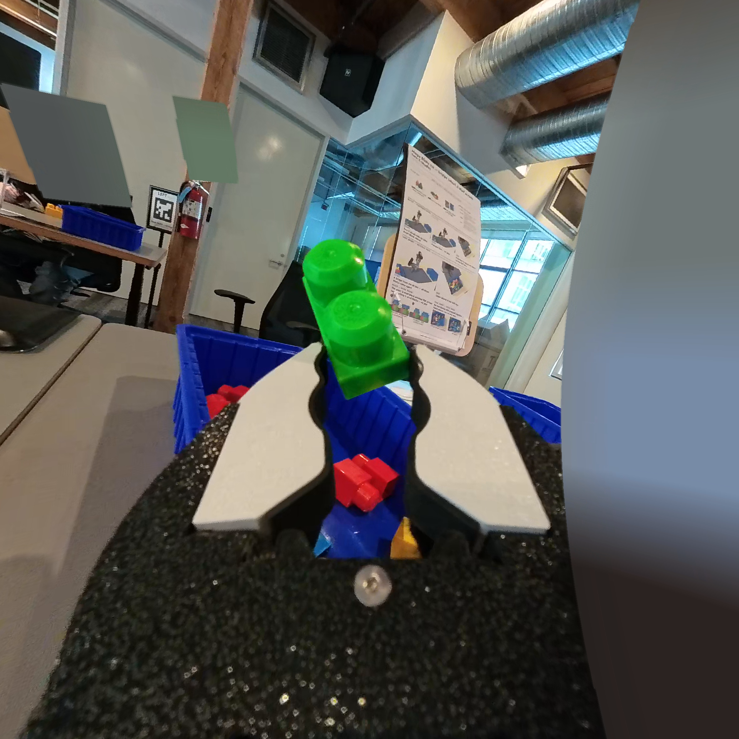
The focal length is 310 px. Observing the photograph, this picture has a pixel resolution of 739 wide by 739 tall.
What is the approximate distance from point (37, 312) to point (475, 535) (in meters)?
0.695

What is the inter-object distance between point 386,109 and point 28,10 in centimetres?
286.7

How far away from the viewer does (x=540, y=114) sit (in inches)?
110.32

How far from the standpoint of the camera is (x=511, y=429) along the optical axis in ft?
0.279

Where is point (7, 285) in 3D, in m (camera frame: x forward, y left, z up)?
(1.597, 1.862, 0.433)

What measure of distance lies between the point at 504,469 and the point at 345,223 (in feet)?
15.862

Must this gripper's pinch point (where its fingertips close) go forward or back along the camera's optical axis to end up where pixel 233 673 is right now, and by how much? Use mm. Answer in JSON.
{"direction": "back", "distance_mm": 103}

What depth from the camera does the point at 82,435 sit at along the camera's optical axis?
30.1 cm

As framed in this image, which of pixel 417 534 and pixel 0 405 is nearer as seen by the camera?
pixel 417 534

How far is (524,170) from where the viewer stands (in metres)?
3.284

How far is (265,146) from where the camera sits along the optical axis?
10.876ft

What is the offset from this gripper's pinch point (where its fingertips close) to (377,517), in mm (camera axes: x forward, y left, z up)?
(194, -8, -171)

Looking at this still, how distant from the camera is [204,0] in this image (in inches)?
104.96

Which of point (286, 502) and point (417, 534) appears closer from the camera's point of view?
point (286, 502)

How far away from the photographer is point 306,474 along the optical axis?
0.236 feet

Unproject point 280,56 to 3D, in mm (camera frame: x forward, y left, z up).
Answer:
(3017, 867, 3047)

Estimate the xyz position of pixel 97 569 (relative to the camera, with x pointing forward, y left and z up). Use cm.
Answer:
(5.5, 4.8, -3.6)

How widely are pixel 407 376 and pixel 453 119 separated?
3498 millimetres

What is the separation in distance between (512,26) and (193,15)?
104.12 inches

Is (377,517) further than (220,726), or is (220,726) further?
(377,517)

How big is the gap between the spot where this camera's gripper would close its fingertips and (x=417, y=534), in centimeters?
20.7

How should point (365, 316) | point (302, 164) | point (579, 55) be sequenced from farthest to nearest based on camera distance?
point (302, 164) > point (579, 55) > point (365, 316)

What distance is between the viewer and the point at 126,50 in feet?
8.616

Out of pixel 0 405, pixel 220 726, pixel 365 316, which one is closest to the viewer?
pixel 220 726

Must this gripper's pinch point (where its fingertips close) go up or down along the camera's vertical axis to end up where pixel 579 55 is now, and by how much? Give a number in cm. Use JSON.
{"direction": "up", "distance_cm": 201.2}

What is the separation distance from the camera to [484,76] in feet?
7.982

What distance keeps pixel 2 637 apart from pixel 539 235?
19.316ft
